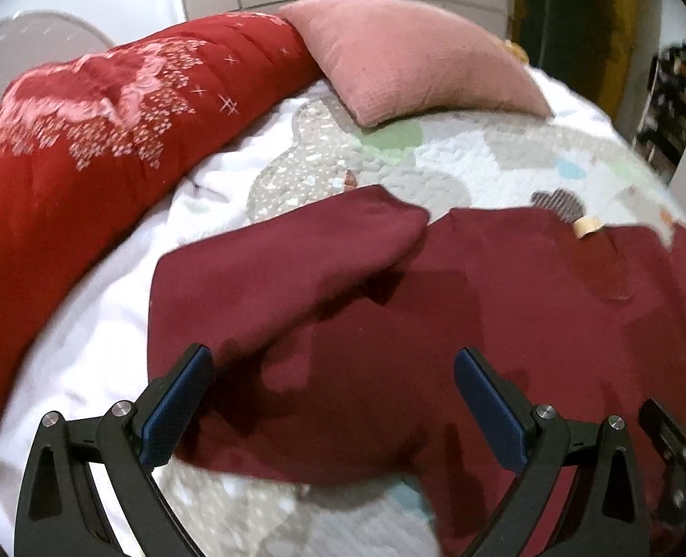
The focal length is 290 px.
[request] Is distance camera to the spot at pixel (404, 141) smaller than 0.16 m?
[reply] no
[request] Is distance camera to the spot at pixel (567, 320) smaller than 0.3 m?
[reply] yes
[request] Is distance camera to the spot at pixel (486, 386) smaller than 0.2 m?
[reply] yes
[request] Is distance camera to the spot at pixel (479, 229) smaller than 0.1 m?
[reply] no
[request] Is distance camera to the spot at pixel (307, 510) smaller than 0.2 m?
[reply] yes
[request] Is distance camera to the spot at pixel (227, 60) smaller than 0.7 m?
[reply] yes
